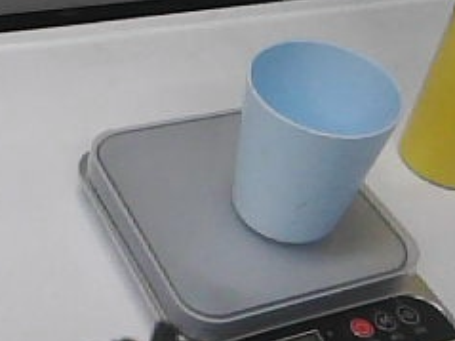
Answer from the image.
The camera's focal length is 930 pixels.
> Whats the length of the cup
10 cm
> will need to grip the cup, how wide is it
6 cm
